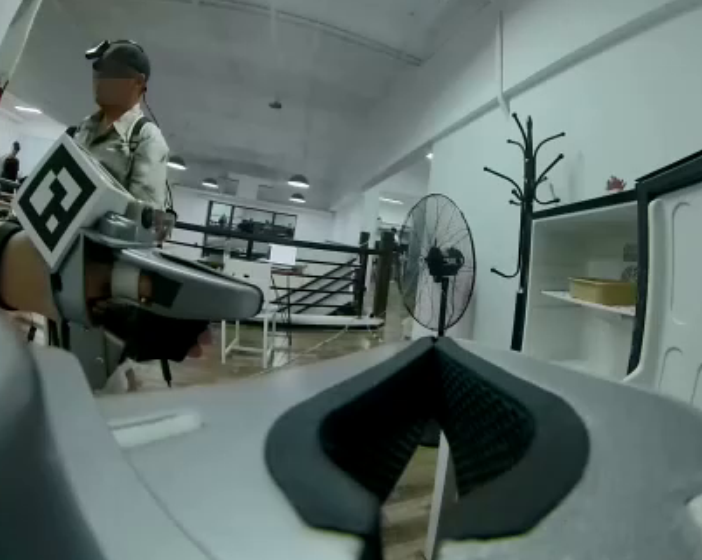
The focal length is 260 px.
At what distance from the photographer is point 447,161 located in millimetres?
1881

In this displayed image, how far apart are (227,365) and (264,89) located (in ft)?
11.803

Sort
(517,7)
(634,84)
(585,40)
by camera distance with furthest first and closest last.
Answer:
(517,7) → (585,40) → (634,84)

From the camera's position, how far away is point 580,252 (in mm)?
564

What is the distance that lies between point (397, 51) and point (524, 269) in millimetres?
2931

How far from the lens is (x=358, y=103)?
348.6cm

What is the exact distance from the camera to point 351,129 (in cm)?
417.1

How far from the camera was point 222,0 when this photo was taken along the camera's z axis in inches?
71.83

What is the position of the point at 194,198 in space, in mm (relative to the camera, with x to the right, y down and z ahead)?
(-3249, -1474, 5173)

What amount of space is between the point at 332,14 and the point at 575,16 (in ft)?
7.912

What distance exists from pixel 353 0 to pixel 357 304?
11.536ft

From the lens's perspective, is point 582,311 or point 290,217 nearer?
point 582,311

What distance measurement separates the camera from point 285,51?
101.23 inches

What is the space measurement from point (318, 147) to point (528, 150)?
15.264ft

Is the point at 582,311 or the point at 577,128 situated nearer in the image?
the point at 582,311

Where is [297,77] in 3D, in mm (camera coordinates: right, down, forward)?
(-908, -2670, 3048)

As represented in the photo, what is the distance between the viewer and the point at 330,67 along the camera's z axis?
2.767m

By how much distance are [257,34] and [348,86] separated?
1390 millimetres

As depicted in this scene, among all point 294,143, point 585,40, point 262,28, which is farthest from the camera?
point 294,143

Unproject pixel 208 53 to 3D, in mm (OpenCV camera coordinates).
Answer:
(-2110, -2719, 2651)

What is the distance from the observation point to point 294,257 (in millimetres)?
2818

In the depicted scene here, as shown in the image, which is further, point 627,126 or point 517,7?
point 517,7

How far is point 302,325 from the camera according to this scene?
326.8 cm
